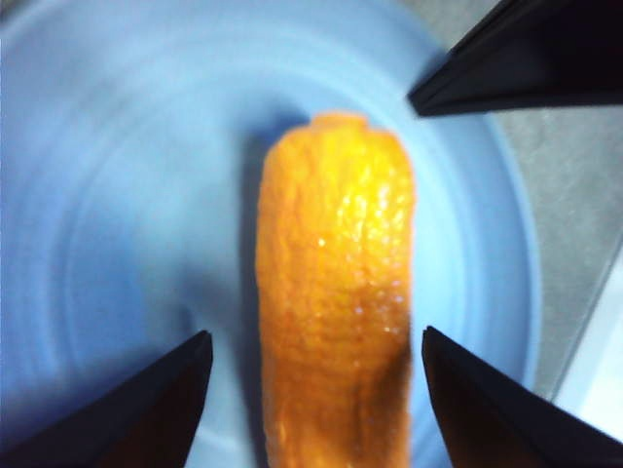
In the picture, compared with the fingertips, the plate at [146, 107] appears higher.
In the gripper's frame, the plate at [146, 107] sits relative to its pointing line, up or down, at 0.060 metres up.
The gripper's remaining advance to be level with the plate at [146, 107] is 0.033 metres.
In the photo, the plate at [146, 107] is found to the left of the gripper.
